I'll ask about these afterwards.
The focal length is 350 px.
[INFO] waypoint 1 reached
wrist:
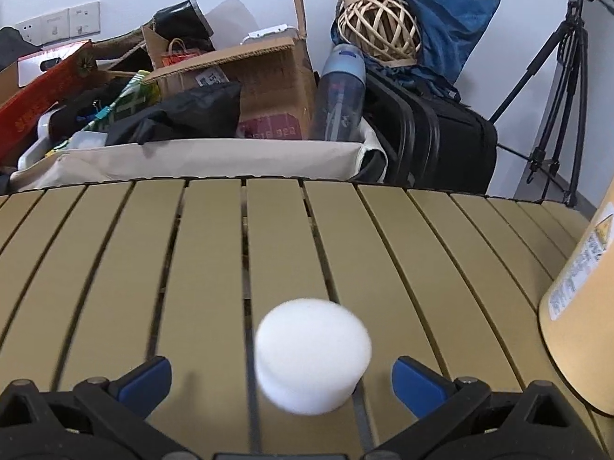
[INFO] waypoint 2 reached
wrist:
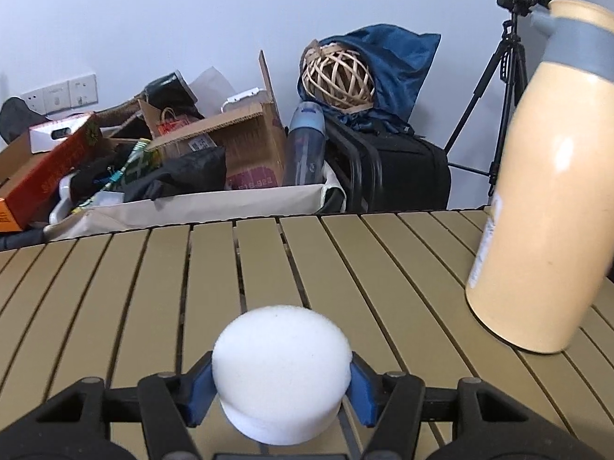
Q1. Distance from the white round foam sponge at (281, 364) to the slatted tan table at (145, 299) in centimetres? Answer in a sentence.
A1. Measured in 3D, the distance from the slatted tan table at (145, 299) to the white round foam sponge at (281, 364) is 25.8 cm.

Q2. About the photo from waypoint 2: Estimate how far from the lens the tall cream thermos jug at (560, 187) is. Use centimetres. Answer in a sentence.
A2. The tall cream thermos jug at (560, 187) is at a depth of 19.5 cm.

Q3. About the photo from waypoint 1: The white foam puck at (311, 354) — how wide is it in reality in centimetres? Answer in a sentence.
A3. Width-wise, the white foam puck at (311, 354) comes in at 6.0 cm.

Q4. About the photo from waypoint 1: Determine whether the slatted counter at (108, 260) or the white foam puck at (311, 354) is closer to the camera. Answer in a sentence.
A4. Of the slatted counter at (108, 260) and the white foam puck at (311, 354), the lower depth value goes to the white foam puck.

